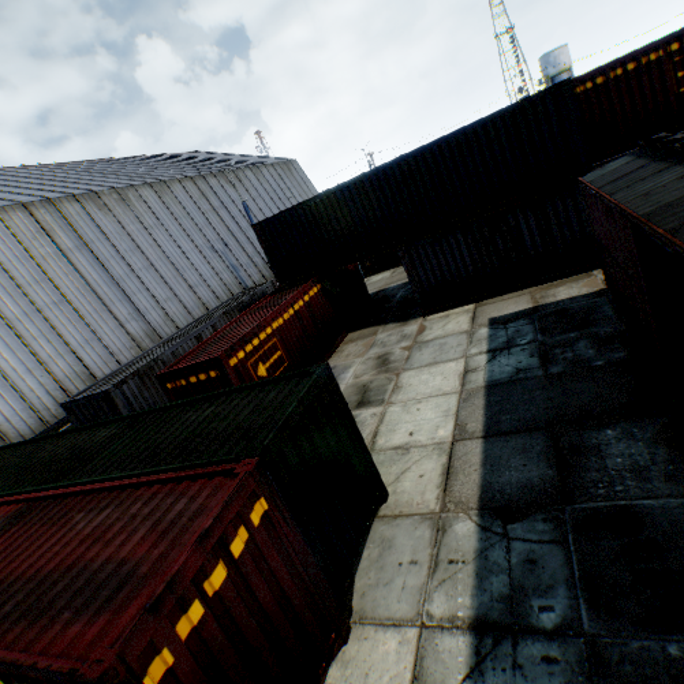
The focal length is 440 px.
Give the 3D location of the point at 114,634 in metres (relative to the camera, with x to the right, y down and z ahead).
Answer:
(-2.01, 2.56, 3.93)

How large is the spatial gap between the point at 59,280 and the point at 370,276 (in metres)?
18.1

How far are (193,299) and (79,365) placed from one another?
839 centimetres

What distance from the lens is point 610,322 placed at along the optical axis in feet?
36.8

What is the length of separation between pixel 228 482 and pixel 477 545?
13.0 ft

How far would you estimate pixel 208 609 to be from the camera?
14.5 ft

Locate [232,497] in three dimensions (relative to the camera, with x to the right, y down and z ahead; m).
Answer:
(-1.25, 1.76, 5.03)

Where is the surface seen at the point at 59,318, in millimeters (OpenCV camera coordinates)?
(-12857, -1088, 19605)

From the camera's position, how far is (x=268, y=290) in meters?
23.9

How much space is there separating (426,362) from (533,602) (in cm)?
826

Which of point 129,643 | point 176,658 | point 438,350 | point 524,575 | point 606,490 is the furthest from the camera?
point 438,350

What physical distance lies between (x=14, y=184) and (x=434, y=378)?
27090 mm

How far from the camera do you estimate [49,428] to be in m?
17.2

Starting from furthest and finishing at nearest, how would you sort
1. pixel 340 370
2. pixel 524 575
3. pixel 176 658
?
pixel 340 370 → pixel 524 575 → pixel 176 658

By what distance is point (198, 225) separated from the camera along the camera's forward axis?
2975 centimetres

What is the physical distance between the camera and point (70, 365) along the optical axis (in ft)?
62.7

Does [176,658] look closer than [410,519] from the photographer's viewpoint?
Yes

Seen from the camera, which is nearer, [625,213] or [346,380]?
[625,213]

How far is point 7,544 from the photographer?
659cm

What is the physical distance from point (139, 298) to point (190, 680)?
73.4 feet

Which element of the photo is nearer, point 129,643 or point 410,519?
point 129,643

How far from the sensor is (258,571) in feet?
16.8

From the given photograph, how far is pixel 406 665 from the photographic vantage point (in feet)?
18.6
